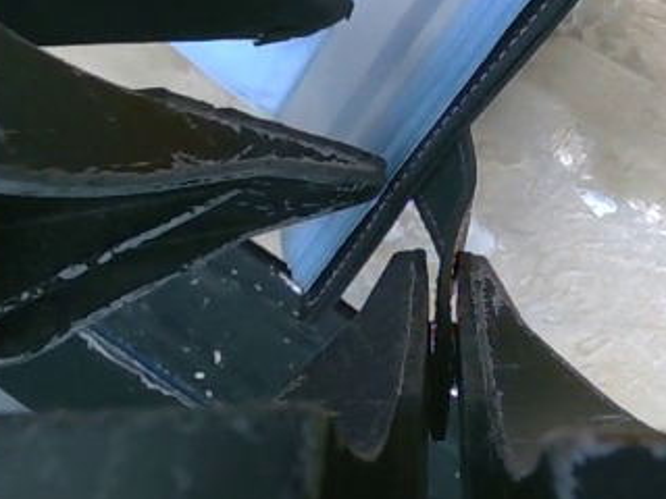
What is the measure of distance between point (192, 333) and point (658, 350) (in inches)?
5.98

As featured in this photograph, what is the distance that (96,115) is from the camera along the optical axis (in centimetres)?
10.4

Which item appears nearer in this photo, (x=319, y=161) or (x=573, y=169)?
(x=319, y=161)

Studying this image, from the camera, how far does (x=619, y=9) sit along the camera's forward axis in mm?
193

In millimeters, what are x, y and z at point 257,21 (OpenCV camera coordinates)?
(-16, -48, 173)

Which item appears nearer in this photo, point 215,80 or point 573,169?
point 573,169

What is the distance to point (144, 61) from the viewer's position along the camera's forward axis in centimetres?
26.5

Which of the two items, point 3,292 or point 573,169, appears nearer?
point 3,292

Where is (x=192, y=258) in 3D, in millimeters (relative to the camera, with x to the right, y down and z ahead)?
(-26, 1, 163)

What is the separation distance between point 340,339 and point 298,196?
0.058 meters

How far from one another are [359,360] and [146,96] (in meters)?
0.048

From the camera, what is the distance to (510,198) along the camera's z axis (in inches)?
8.80

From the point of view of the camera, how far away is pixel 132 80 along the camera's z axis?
26.9 centimetres

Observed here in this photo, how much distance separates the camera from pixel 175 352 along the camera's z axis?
293 mm

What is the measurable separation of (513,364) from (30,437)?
0.213ft

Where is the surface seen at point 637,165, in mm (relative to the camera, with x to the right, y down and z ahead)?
(79, -22, 205)

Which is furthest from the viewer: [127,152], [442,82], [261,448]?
[442,82]

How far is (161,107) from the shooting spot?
0.117m

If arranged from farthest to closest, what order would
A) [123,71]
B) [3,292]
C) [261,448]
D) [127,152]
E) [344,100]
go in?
1. [123,71]
2. [344,100]
3. [3,292]
4. [127,152]
5. [261,448]

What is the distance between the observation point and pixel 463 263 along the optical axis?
0.448ft

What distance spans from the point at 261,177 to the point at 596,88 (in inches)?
4.06

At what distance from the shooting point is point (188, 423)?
0.036m

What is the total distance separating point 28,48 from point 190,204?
0.050 metres
